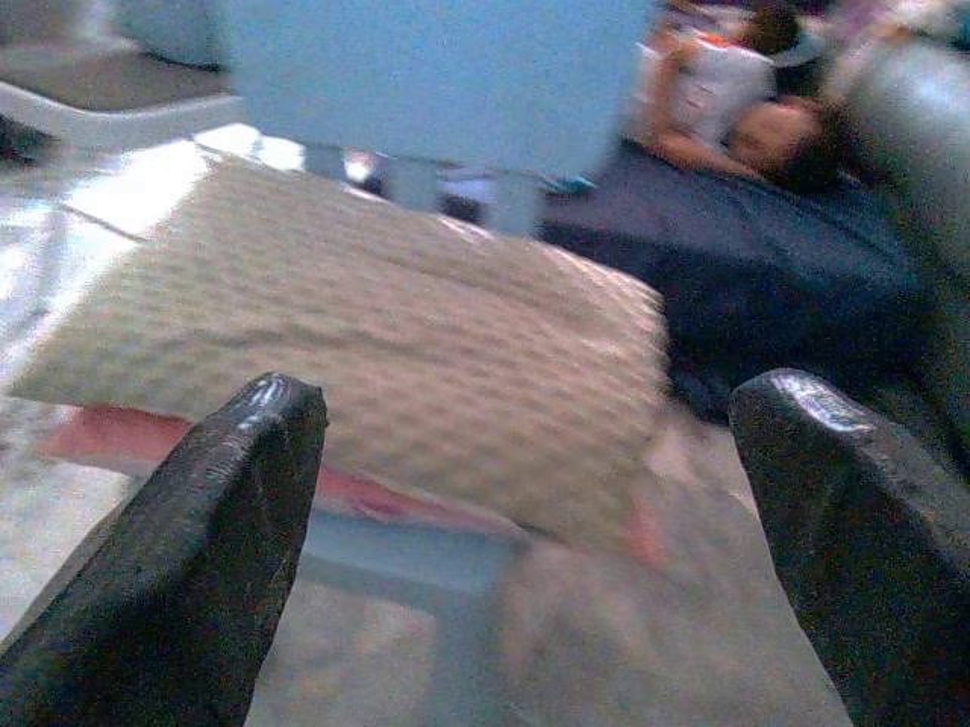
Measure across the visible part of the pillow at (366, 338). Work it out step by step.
Real size ≈ 40.2 cm
Edges: (113, 272), (652, 414)
Apparent size = √((652 - 113)² + (414 - 272)²) = 557 px
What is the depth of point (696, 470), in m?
0.882
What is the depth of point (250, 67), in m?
0.535
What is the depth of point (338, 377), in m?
0.392
